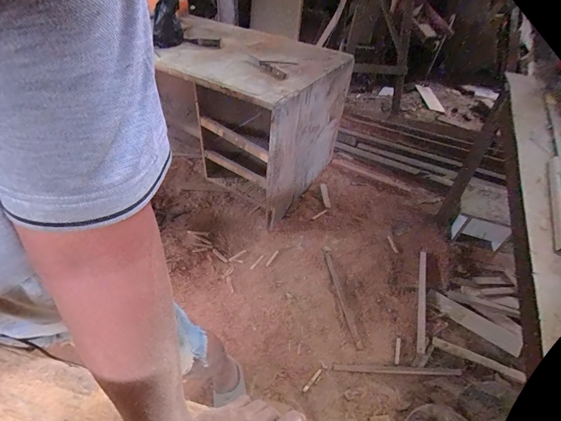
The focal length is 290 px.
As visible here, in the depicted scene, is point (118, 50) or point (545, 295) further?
point (545, 295)

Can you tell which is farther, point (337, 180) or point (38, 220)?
point (337, 180)

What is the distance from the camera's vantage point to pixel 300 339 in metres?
1.21

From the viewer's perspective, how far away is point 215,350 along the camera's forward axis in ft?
2.65

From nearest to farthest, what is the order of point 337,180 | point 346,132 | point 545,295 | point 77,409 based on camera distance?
point 77,409, point 545,295, point 337,180, point 346,132

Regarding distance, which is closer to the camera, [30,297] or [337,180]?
[30,297]

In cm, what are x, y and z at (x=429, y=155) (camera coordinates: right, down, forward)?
(115.7, -42.3, 226.9)

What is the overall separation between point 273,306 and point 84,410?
95.5 centimetres

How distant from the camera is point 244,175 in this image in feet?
5.04

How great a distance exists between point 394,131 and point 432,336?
1.68 meters

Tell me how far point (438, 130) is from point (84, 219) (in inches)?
107.25

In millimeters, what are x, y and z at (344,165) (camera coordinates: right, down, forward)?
(472, -332, 2146)

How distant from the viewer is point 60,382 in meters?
0.41

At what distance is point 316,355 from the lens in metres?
1.17

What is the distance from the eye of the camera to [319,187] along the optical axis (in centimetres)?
183.3

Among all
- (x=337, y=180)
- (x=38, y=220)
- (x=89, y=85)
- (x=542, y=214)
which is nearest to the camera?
(x=89, y=85)

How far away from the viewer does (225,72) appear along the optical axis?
1300 mm

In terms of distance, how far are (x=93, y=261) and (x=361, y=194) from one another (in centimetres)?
180.9

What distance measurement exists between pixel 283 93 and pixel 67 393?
1.10 metres

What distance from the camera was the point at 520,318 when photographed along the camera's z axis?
129.5cm

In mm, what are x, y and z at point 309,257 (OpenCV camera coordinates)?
(153, 248, 1536)

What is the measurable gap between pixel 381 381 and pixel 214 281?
0.81 m

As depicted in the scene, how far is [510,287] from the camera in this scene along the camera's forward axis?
1.41m
